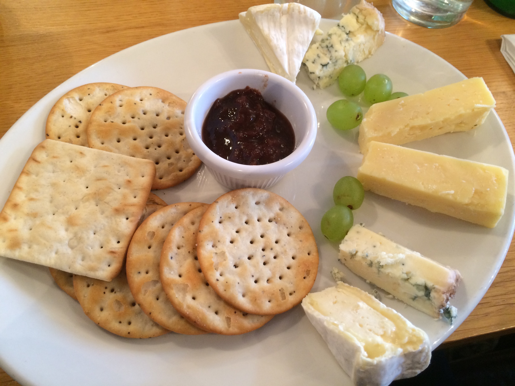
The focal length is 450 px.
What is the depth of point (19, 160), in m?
0.23
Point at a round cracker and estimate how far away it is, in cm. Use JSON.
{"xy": [150, 268], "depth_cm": 20.6}
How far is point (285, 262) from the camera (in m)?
0.21
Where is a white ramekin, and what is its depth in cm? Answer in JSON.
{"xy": [273, 96], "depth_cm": 23.8}
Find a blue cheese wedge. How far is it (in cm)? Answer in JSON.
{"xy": [400, 271], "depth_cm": 20.7}
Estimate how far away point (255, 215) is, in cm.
21.9
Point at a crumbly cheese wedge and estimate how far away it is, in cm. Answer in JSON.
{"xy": [436, 182], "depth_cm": 22.6}
